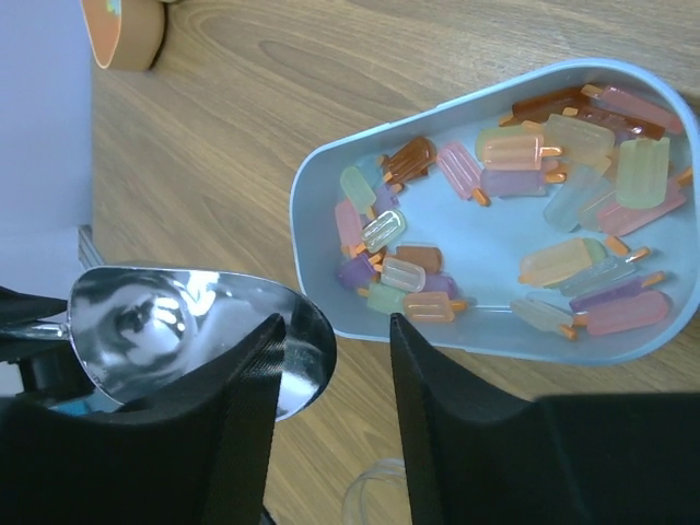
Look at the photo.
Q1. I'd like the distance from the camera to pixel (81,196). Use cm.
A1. Maybe 73.2 cm.

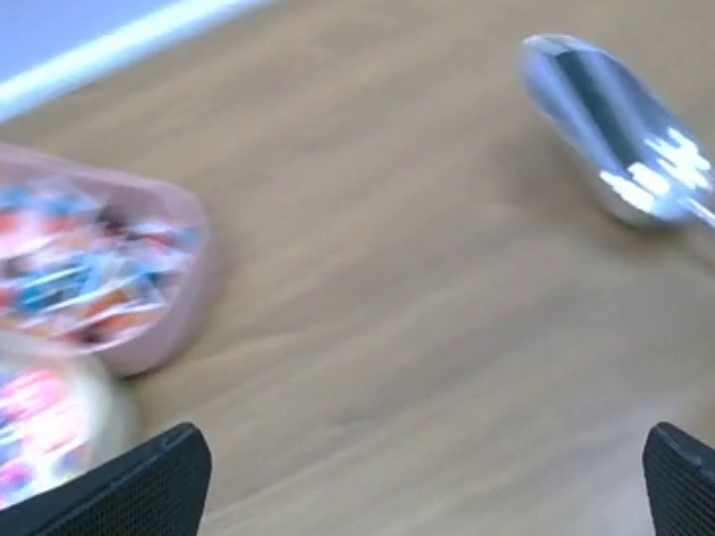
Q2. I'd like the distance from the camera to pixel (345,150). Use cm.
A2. Maybe 48.5 cm.

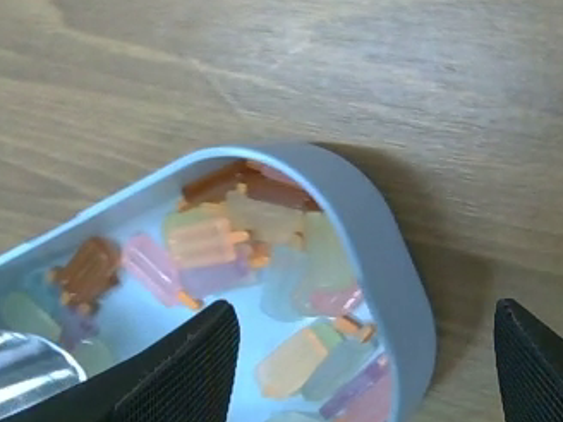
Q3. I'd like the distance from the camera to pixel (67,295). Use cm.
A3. Maybe 27.2 cm.

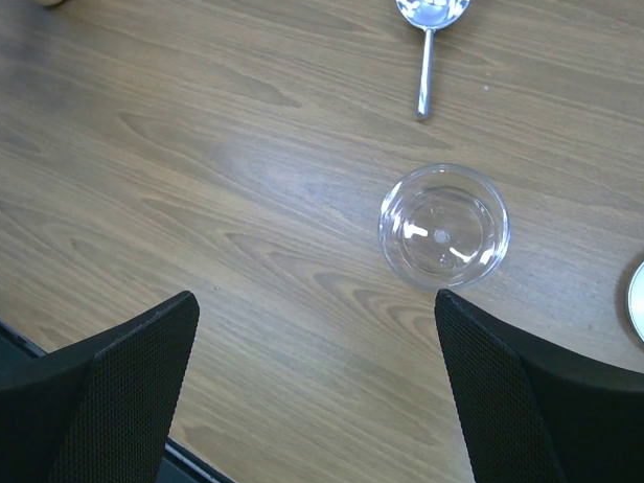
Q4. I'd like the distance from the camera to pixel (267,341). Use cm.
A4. Maybe 34.5 cm.

